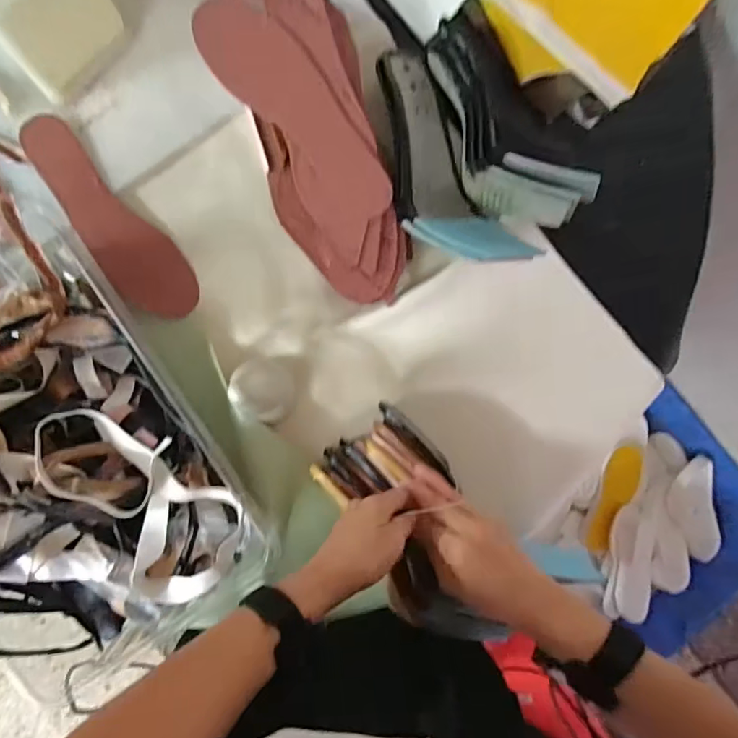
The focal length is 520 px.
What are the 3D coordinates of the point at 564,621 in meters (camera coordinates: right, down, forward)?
(0.142, 0.186, 0.382)

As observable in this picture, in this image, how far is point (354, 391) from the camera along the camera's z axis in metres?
0.54

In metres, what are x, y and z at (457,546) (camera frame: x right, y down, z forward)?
(0.068, 0.140, 0.406)

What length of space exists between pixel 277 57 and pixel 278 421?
33.3 cm

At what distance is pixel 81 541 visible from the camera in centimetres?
44.8

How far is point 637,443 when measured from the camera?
1.14 metres

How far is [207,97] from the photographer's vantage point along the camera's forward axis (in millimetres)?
537

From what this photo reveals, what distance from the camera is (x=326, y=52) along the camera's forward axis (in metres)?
0.51

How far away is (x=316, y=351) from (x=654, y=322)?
0.35 m

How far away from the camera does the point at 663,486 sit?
3.816 feet

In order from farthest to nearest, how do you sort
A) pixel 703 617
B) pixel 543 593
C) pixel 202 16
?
pixel 703 617 > pixel 202 16 > pixel 543 593

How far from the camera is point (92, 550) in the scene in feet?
1.47

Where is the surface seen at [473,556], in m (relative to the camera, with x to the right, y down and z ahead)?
(0.079, 0.146, 0.400)

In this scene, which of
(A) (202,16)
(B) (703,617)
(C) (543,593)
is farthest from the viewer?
(B) (703,617)

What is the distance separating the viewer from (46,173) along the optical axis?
0.51 metres

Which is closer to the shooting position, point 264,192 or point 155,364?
point 155,364

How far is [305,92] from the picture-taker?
506 millimetres

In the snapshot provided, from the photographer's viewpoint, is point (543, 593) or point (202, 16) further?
point (202, 16)

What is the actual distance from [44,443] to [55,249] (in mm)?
176

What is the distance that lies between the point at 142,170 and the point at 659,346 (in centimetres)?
56.1

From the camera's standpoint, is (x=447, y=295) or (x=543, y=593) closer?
(x=543, y=593)

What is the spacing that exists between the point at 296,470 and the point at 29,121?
43.5 cm

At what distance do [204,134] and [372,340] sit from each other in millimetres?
268
